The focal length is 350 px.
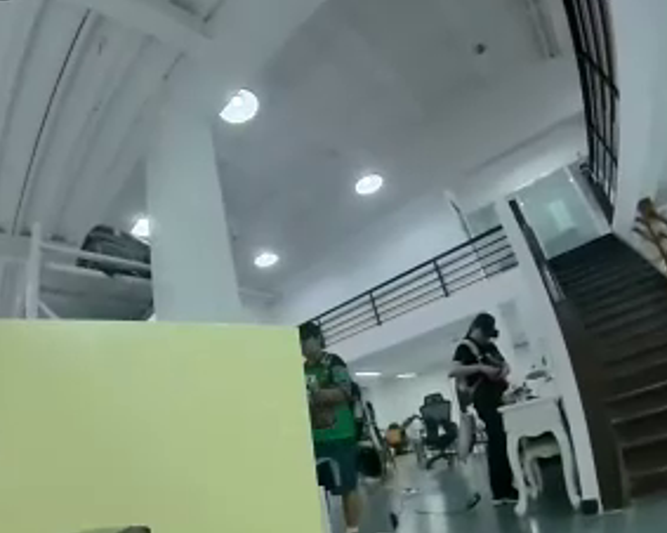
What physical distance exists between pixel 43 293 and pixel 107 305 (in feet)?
0.97

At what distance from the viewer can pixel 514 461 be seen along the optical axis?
217.9cm

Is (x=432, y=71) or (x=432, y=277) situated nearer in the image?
(x=432, y=71)

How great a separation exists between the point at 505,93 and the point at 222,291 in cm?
692.1

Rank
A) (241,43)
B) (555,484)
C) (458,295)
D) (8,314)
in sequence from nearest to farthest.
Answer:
(241,43) → (555,484) → (8,314) → (458,295)

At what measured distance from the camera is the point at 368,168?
23.540 ft

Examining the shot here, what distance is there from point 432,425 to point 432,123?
5.26 m

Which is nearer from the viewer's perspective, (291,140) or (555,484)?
(555,484)

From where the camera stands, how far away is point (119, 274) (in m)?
1.24

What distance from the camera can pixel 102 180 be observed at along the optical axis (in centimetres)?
199.5

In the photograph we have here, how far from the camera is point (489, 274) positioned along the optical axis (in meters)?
6.42

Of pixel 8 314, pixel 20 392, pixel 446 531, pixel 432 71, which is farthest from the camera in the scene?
pixel 432 71

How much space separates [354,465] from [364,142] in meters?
5.87

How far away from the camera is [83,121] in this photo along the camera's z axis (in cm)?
164.2

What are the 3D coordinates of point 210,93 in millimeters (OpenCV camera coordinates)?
(-523, -820, 1568)

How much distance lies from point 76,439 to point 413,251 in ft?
25.11

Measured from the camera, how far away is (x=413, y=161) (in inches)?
284.53

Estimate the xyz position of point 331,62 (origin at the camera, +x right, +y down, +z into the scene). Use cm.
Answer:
(5.8, -298.8, 518.2)

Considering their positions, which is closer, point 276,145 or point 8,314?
point 8,314

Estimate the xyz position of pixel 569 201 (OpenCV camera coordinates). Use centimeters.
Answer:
(441.0, -135.7, 652.9)

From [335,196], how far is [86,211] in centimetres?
582.4

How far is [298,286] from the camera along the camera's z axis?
8645mm

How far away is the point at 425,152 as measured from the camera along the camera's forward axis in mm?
7089
